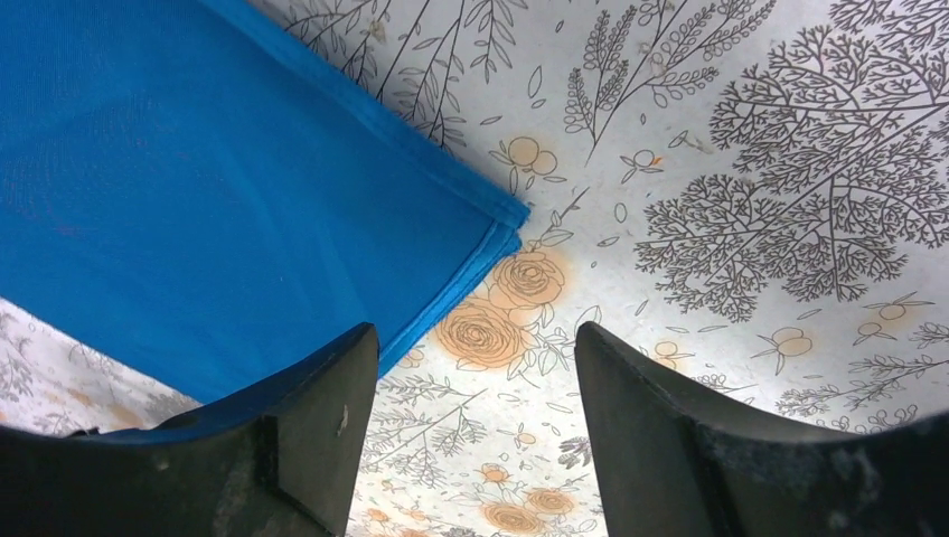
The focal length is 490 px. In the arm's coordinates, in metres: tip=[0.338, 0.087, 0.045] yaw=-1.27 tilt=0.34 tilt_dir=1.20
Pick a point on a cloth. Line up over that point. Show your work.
Cloth: at (238, 217)
Going straight down, the gripper lands at: (506, 258)
Offset right in the image ≈ -0.114 m
Offset up in the image ≈ 0.002 m
Image right, in the arm's axes = (cos(yaw), sin(yaw)) = (cos(-1.27), sin(-1.27)) = (0.296, -0.955)
Image up, in the arm's axes = (-sin(yaw), cos(yaw)) = (0.955, 0.296)
Move = offset right · image right + offset up · image up = -0.114 · (0.296, -0.955) + 0.002 · (0.955, 0.296) = (-0.032, 0.109) m
Target = tip + move = (0.338, 0.087) + (-0.032, 0.109) = (0.306, 0.196) m
Distance to move = √((-0.032)² + 0.109²) = 0.114 m
Lined up before the move (within 0.02 m)? 0.114 ≥ 0.02, so no
